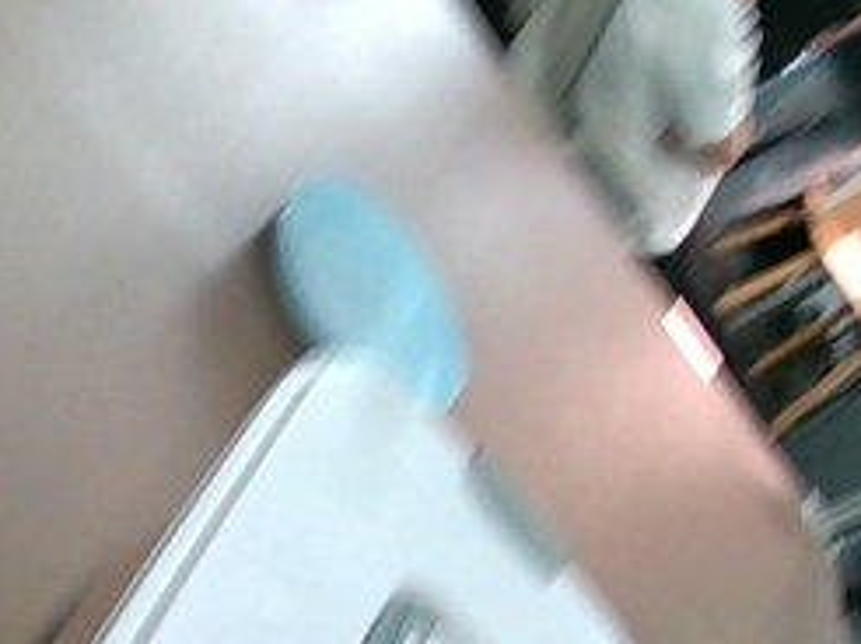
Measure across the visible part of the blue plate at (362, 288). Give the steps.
True span ≈ 17.7 cm
Edge pixels: (292, 199), (447, 406)
Apparent span = sqrt((447 - 292)^2 + (406 - 199)^2) = 259 px
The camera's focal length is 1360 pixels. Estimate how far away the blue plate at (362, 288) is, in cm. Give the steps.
Depth = focal length * true span / apparent span = 1360 * 17.7 / 259 = 92.9 cm
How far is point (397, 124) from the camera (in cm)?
121.5
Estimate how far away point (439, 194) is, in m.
1.221
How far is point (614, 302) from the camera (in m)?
1.480
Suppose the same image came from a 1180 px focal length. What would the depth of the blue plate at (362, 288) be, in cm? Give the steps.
Depth = focal length * true span / apparent span = 1180 * 17.7 / 259 = 80.6 cm
